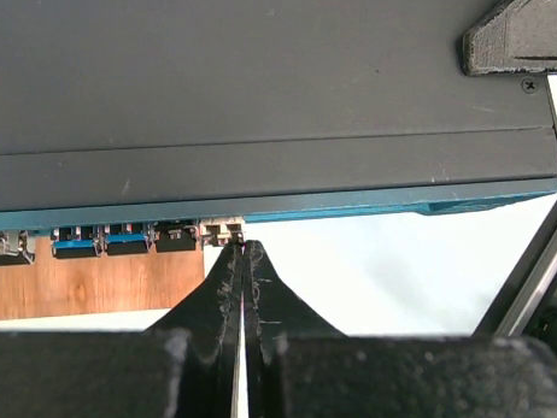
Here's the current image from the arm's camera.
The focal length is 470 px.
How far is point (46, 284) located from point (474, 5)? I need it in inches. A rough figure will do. About 15 in
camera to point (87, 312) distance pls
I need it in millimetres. About 399 mm
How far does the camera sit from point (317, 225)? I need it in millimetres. About 462 mm
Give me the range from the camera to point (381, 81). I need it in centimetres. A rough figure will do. About 14 cm
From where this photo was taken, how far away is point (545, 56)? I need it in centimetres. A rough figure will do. About 15 cm
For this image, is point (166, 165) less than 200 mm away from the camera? Yes
